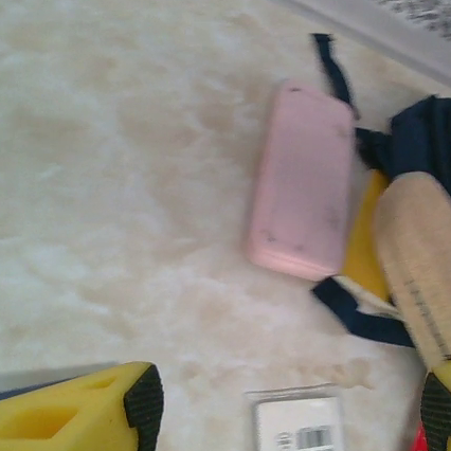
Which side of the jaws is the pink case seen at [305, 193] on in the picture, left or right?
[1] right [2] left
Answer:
[1] right
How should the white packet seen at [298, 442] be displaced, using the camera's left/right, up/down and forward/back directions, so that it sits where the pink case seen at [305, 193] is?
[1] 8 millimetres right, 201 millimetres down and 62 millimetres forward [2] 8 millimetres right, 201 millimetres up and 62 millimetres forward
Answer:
[2] 8 millimetres right, 201 millimetres up and 62 millimetres forward
